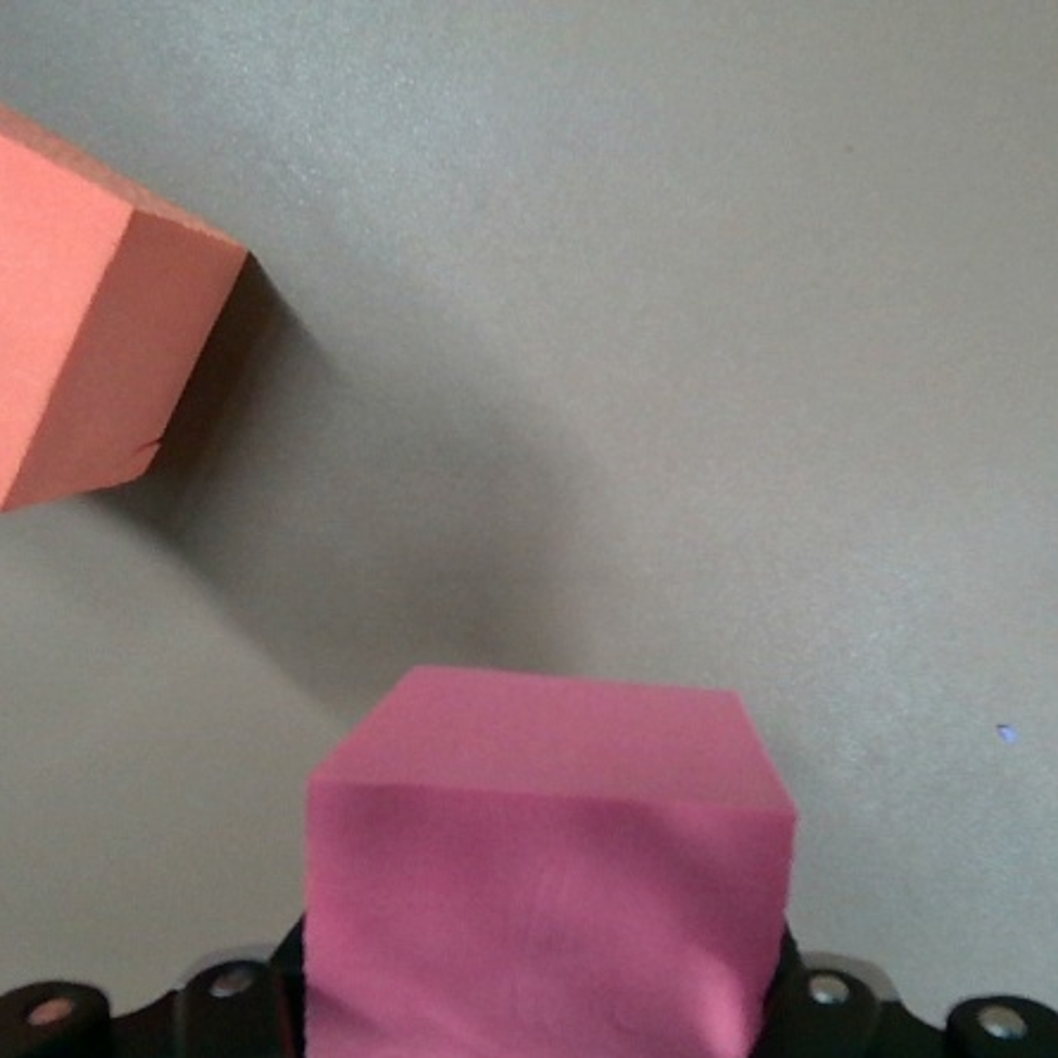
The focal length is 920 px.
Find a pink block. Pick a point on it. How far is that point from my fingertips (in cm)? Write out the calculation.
Where the fingertips would meet: pixel (553, 929), depth ≈ 16.4 cm
Pink block: pixel (548, 857), depth ≈ 11.0 cm
Ahead = object depth - fingertip depth = 11.0 - 16.4 = -5.4 cm
Right of the fingertips ≈ 0.3 cm
Down from the fingertips ≈ -2.9 cm
Total distance = √(ahead² + right² + down²) = √((-5.4)² + 0.3² + (-2.9)²) = 6.1 cm
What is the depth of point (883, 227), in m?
0.221
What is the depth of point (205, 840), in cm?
24.7
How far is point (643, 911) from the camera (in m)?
0.111
